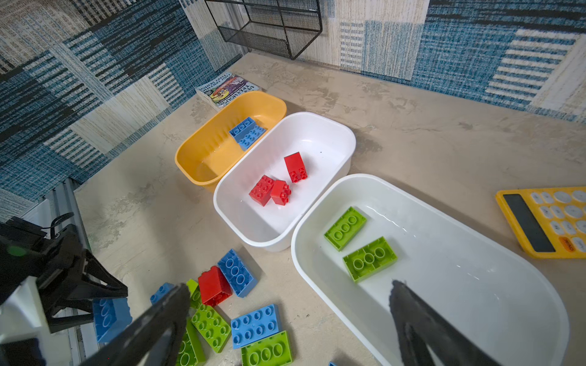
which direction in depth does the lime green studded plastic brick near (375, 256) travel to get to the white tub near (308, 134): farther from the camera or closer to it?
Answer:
farther
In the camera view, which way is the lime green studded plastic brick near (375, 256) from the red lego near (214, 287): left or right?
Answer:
right
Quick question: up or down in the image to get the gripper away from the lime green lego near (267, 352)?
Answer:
up
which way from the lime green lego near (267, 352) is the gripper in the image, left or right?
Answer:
right
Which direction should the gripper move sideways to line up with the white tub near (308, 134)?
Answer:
right
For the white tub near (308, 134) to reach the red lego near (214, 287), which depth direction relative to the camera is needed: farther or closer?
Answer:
closer
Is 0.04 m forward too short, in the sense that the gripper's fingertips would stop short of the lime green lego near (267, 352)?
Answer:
yes
